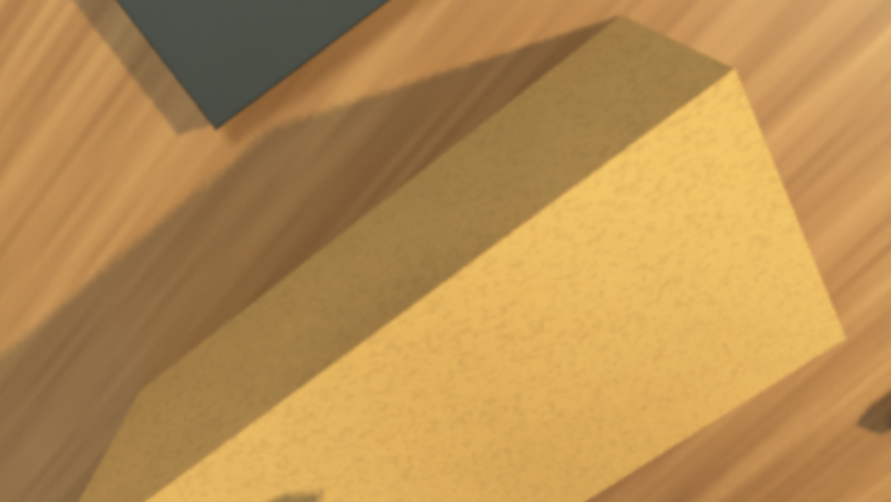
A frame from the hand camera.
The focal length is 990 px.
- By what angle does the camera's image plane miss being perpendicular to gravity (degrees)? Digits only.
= 18
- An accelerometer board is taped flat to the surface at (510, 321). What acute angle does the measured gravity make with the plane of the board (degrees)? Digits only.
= 51
